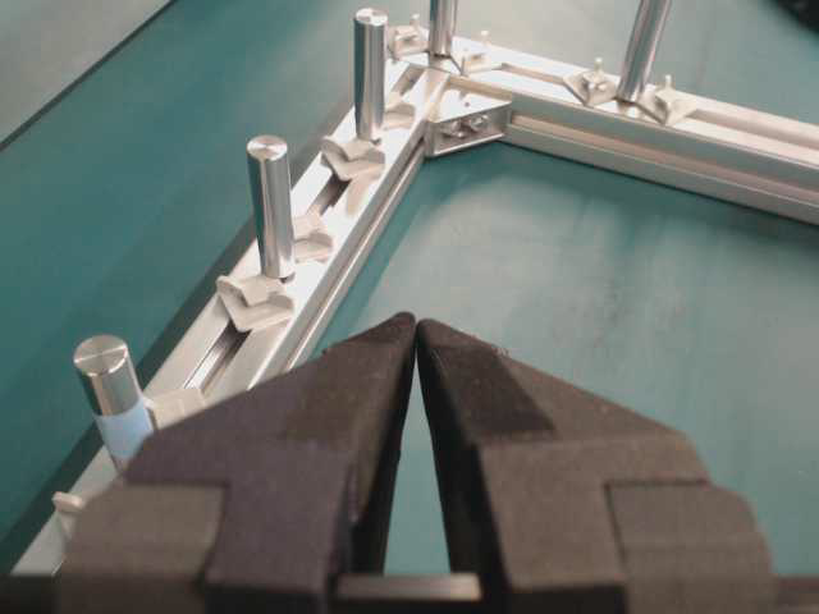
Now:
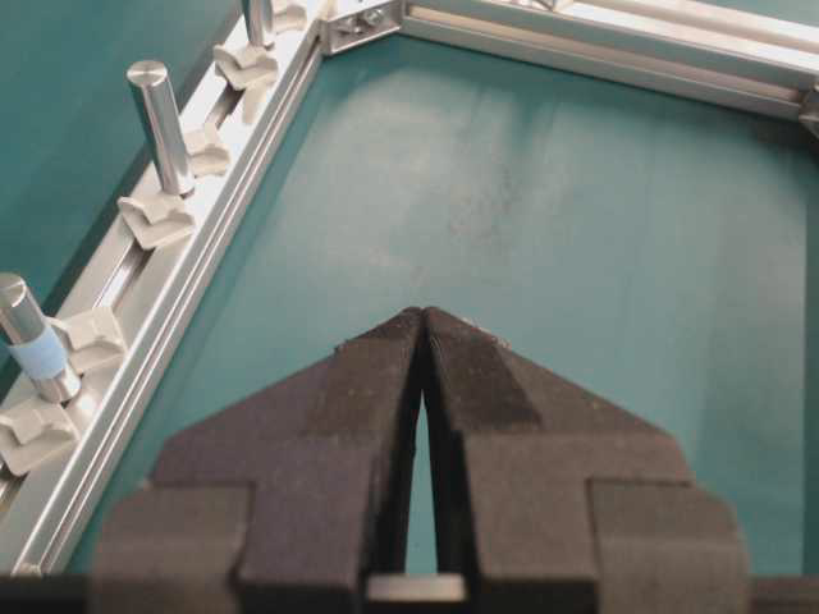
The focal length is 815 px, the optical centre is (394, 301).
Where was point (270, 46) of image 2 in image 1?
[377, 141]
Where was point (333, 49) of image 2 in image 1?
[435, 151]
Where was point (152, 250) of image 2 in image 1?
[247, 333]
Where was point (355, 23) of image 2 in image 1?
[458, 127]
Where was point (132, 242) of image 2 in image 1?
[226, 324]
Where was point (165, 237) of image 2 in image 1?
[262, 320]
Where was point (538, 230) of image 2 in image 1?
[648, 345]
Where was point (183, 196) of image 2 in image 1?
[283, 280]
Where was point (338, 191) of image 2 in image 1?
[436, 290]
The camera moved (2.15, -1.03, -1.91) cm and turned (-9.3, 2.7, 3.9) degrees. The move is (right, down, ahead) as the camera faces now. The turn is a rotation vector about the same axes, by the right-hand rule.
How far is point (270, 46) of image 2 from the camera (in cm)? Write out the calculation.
Same point in image 1: (377, 141)
Lens distortion: small
Without the rotation = (377, 141) rotated by (9.3, -2.7, -3.9) degrees = (321, 0)
Parallax in x = 321 − 270 = 51 px
Pixels from centre = 321 − 394 = -73 px
Depth = (focal length × move right − pixels from centre × move ahead) ÷ parallax = (815 × 2.15 − (-73) × (-1.91)) ÷ 51 = (1752.25 − 139.43) ÷ 51 = 1612.82 ÷ 51 = 31.6 cm
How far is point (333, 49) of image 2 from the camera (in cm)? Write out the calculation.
Same point in image 1: (435, 151)
Lens distortion: small
Without the rotation = (435, 151) rotated by (9.3, -2.7, -3.9) degrees = (382, 8)
Parallax in x = 382 − 333 = 49 px
Pixels from centre = 382 − 394 = -12 px
Depth = (focal length × move right − pixels from centre × move ahead) ÷ parallax = (815 × 2.15 − (-12) × (-1.91)) ÷ 49 = (1752.25 − 22.92) ÷ 49 = 1729.33 ÷ 49 = 35.3 cm
